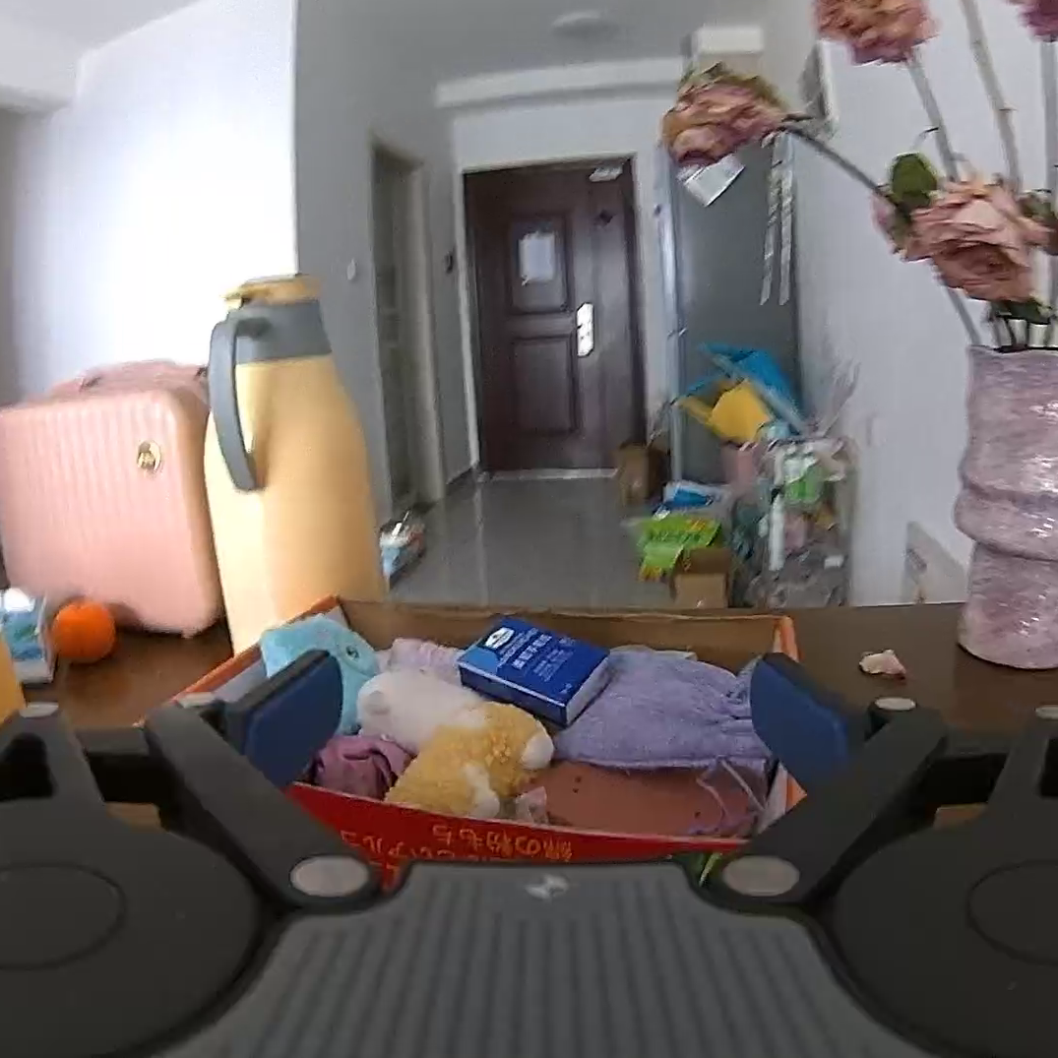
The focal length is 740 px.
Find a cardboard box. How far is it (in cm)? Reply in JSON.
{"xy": [703, 576], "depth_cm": 210.4}
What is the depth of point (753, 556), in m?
2.25
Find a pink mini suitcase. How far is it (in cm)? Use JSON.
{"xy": [95, 468], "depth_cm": 57.0}
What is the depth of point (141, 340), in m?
2.80
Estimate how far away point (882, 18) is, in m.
0.32
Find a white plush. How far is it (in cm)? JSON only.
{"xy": [407, 709], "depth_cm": 36.4}
